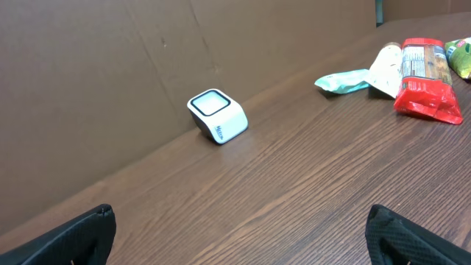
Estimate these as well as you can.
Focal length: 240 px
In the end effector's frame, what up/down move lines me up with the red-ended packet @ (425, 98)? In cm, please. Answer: down: 3.9 centimeters
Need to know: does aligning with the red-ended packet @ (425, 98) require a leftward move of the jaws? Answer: no
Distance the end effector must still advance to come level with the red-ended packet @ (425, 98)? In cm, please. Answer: 28.0 centimeters
